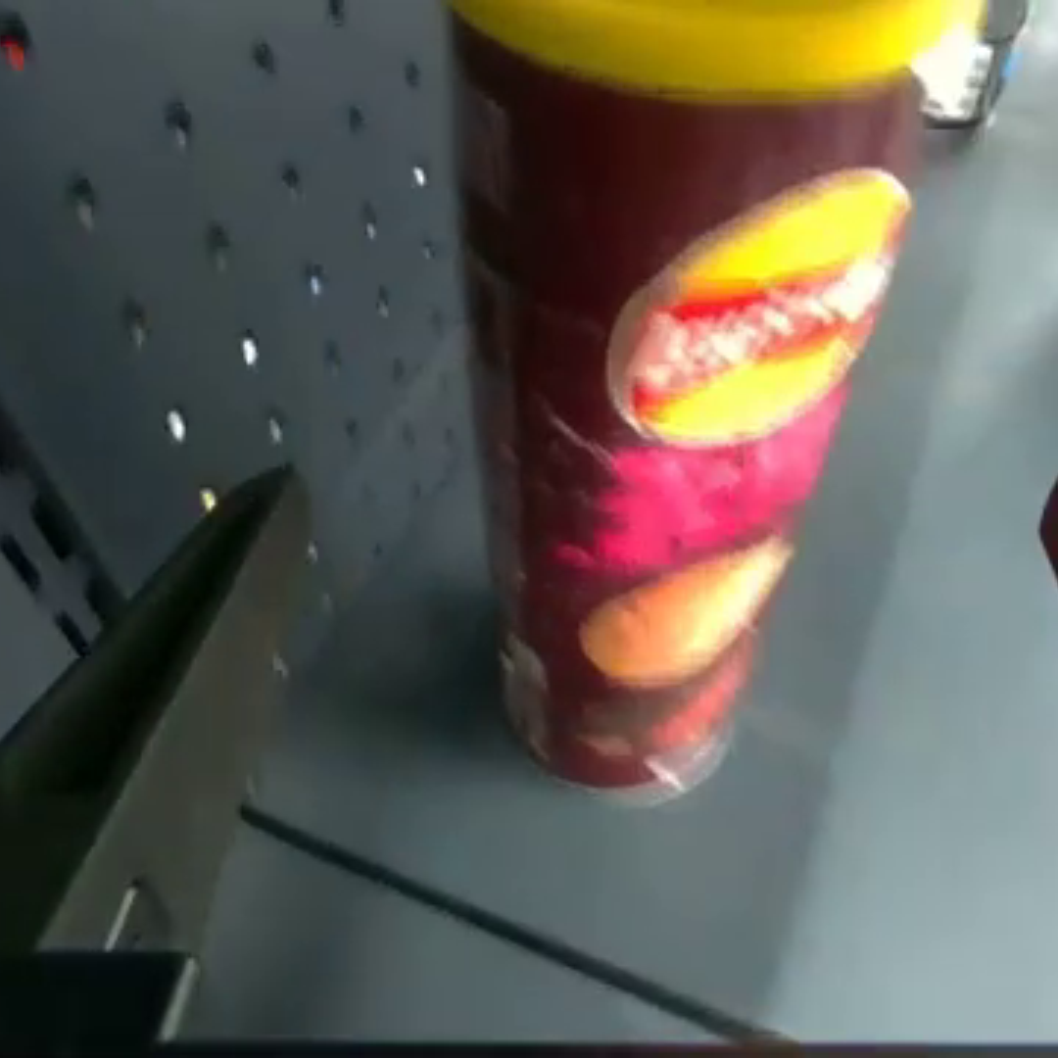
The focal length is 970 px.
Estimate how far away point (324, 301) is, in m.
0.23
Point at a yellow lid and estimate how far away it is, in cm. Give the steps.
Position in the image: (665, 45)
Edge pixels: (512, 48), (924, 48)
Size in the image = 924 − 512 = 412 px
Real size ≈ 4.5 cm
Distance from the camera = focal length × real size ÷ size in the image = 970 × 4.5 ÷ 412 = 10.6 cm
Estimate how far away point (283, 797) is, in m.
0.26
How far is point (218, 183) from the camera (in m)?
0.19
